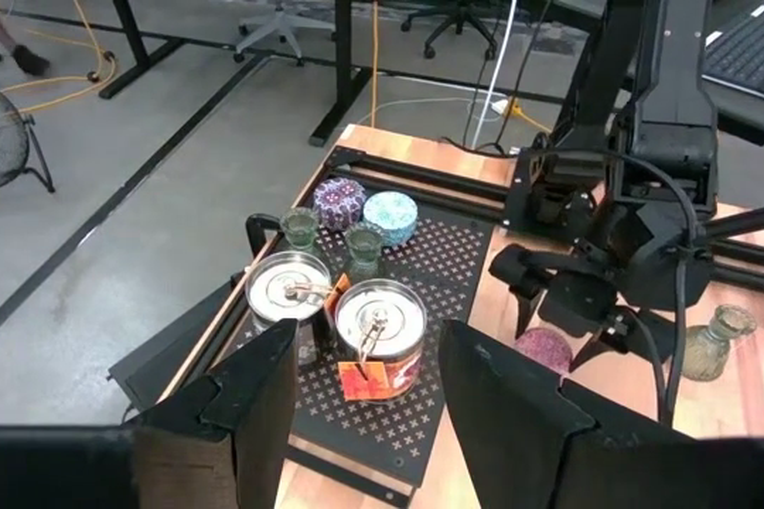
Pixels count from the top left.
With the gripper as reference, the blue holder at [391, 214] sits to the right.
The gripper's remaining advance to be level with the purple-speckled holder at [338, 201] is 43.5 centimeters.
Looking through the camera, the blue holder at [391, 214] is about 52.5 centimeters away.
